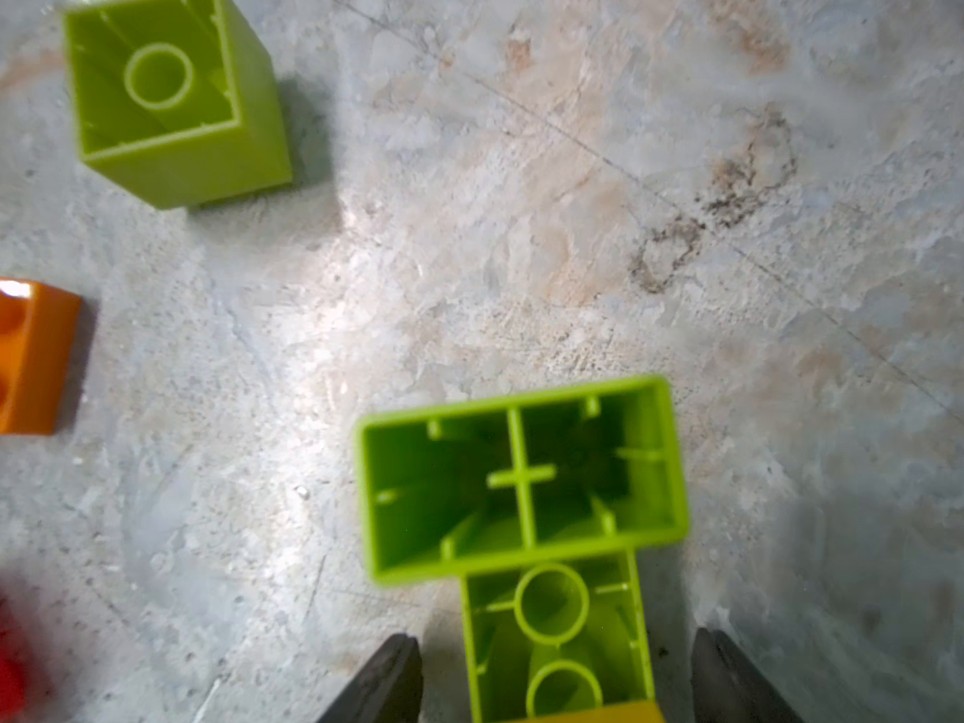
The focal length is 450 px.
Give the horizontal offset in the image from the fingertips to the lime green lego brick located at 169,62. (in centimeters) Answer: 8.0 cm left
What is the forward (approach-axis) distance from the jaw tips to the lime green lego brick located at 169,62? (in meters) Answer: 0.050 m
